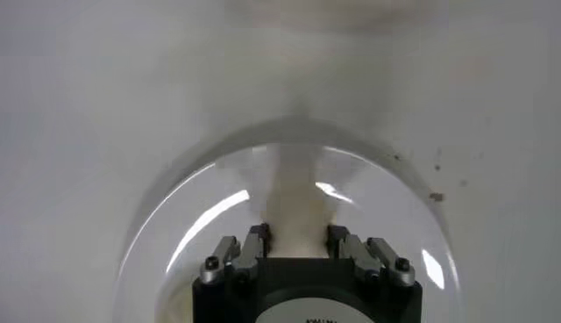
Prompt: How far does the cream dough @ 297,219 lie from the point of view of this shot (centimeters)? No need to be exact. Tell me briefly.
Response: The range from the camera to the cream dough @ 297,219 is 28 centimeters.

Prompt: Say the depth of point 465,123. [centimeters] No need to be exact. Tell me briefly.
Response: Relative to the camera, point 465,123 sits at a depth of 30 centimeters.

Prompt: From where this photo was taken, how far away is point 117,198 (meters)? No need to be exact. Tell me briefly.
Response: Point 117,198 lies at roughly 0.27 meters from the camera.

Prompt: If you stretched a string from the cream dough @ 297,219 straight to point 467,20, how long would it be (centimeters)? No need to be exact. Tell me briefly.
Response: The distance from the cream dough @ 297,219 to point 467,20 is 27 centimeters.

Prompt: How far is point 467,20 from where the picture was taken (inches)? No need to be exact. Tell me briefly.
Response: Point 467,20 is at a depth of 12 inches.

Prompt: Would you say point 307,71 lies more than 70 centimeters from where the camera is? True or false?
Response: False

